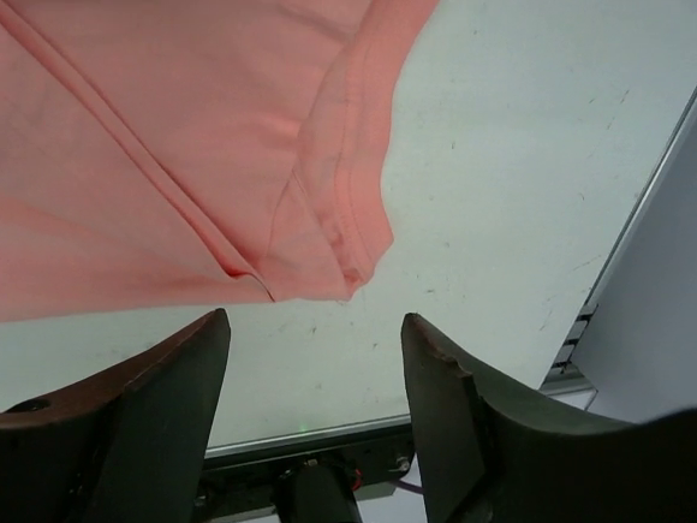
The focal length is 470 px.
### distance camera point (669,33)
26.8 centimeters.

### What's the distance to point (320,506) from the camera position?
33.6 centimeters.

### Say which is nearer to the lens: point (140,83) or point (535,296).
Point (140,83).

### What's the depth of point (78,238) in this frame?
22.2 centimeters.

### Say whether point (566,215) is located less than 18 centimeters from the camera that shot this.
No.

